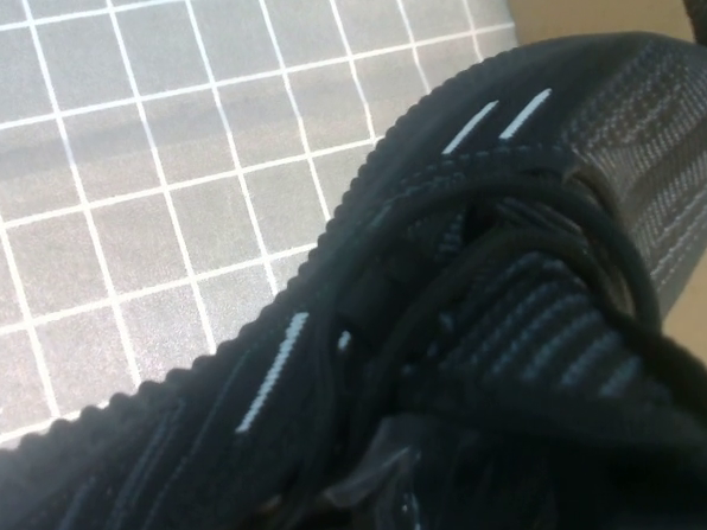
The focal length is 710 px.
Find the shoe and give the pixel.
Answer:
[505, 338]

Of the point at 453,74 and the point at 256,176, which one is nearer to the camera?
the point at 256,176

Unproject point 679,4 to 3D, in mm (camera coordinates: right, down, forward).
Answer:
(137, -110, 307)

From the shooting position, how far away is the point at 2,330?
1.088 ft

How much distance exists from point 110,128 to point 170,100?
3.3 cm

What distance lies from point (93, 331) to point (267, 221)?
0.102 m

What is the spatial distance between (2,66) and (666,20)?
0.306m

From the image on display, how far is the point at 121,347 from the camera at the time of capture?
34.5 cm

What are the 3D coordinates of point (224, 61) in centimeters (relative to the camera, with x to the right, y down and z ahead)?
(-6.8, -10.7, 37.7)

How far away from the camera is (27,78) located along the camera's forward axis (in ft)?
1.141

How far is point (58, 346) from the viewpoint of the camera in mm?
338

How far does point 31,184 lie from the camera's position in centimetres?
34.3

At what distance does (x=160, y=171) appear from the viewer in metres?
0.361

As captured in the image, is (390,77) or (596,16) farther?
(390,77)

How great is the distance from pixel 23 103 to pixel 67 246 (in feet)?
0.236

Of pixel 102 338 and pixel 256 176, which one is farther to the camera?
pixel 256 176

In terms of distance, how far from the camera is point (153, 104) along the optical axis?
14.32 inches

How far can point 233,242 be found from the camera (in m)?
0.367
